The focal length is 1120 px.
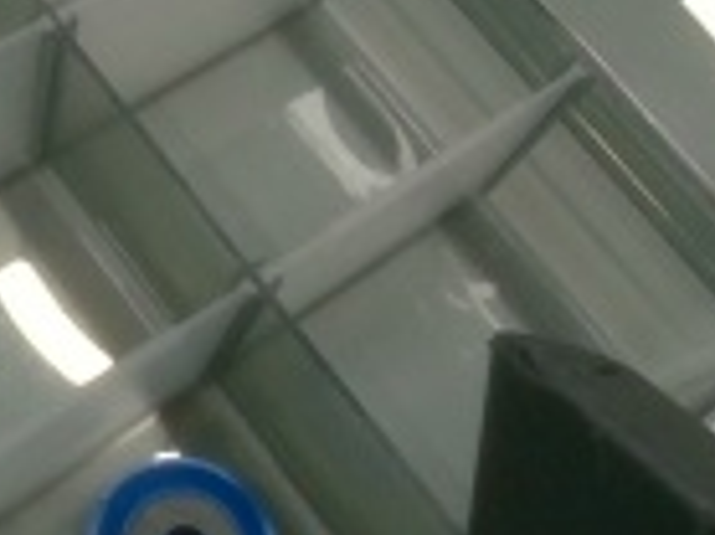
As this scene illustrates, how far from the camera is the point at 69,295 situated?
0.181 meters

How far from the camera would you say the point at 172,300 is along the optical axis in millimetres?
180

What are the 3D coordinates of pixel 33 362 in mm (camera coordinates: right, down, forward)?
(-52, 15, 175)

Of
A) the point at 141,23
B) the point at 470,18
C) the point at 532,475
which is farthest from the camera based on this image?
the point at 470,18

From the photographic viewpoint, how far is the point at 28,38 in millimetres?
152

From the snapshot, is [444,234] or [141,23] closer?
[141,23]

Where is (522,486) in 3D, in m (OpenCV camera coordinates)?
(0.013, 0.018, 0.097)

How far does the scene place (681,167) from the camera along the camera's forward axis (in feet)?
0.591

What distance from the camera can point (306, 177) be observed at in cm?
20.4

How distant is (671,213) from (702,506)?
11.3 centimetres

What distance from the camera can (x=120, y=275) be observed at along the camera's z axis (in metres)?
0.185

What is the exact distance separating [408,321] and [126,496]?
0.060 meters

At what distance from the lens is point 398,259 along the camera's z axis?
20.3 centimetres

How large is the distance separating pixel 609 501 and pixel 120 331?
0.112 metres

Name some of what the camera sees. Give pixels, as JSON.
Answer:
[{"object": "box", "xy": [604, 48]}]

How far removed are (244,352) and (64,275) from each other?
3.9 cm

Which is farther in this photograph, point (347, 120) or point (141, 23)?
point (347, 120)

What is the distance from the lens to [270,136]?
8.09 inches
